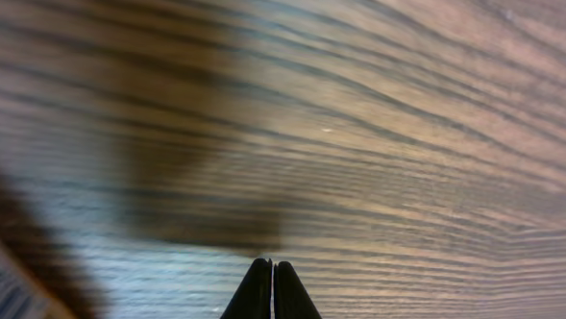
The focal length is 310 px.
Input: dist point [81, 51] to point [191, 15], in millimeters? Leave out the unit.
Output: 26
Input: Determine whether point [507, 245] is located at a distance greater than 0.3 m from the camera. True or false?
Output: False.
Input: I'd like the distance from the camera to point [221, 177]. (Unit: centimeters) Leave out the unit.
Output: 8.9
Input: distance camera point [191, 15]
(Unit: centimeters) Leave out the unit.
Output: 7.3
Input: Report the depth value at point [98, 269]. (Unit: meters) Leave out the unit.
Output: 0.088
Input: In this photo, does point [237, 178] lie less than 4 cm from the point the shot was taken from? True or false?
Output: False.
